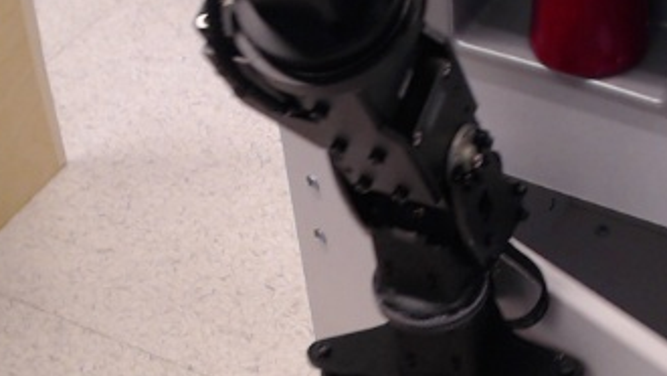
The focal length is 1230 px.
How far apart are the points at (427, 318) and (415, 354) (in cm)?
3.0
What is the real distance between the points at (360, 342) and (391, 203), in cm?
8.2
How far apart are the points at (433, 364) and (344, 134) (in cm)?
12.9
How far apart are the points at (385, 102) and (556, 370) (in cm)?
15.8
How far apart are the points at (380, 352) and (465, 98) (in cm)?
13.3
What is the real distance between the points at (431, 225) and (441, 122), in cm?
5.3
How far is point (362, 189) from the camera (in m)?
0.368
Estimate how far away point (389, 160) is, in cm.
33.6
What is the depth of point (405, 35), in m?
0.292
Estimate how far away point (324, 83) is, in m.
0.297
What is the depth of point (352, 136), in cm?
32.9
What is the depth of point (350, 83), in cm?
29.1
